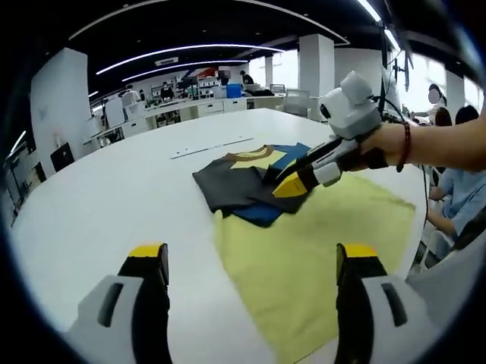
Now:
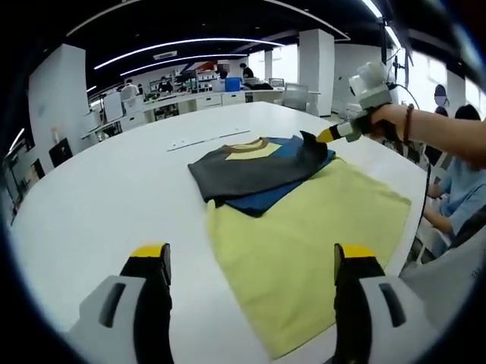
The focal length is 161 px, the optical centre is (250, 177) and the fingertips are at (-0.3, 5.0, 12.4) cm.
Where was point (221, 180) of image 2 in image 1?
[227, 189]
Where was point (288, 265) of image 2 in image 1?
[298, 275]
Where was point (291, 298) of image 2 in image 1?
[302, 308]
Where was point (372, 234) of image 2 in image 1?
[378, 240]
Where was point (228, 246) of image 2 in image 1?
[237, 257]
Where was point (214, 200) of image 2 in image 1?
[221, 210]
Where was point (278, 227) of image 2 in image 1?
[286, 237]
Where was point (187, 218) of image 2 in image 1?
[193, 228]
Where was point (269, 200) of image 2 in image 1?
[276, 210]
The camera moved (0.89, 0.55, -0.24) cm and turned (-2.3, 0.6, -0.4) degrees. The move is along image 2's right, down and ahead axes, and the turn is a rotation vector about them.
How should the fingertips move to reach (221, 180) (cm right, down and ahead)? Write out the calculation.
Match in image 1: (227, 189)
Lens distortion: small
Corrected for the turn = (227, 189) rotated by (2.3, -0.6, 0.4) degrees = (225, 182)
Parallax in x = 225 - 221 = 4 px, too small to triangulate
Depth by eye: about 30.0 cm
Right of the camera: about -5.5 cm
Down from the camera: about 0.4 cm
Offset = (right, down, depth) - fingertips = (-5.5, 0.4, 30.0) - (-0.3, 5.0, 12.4) = (-5.2, -4.6, 17.6) cm
Would the fingertips close on that exact spot? no
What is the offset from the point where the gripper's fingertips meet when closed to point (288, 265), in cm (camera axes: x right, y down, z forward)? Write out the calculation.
Match in image 1: (298, 275)
Lens distortion: too large to triangulate
Depth by eye: about 16.5 cm
Right of the camera: about 4.5 cm
Down from the camera: about 10.3 cm
Offset = (right, down, depth) - fingertips = (4.5, 10.3, 16.5) - (-0.3, 5.0, 12.4) = (4.8, 5.3, 4.1) cm
Would the fingertips close on that exact spot? no
